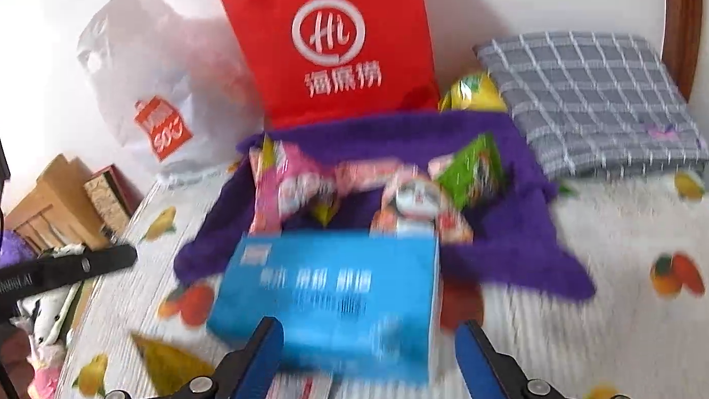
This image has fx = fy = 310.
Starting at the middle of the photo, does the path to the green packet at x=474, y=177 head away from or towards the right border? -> Towards
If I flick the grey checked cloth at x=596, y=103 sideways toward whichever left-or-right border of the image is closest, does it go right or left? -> Right
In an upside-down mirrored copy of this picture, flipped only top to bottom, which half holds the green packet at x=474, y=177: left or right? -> Right
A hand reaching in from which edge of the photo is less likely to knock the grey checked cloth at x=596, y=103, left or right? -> Left
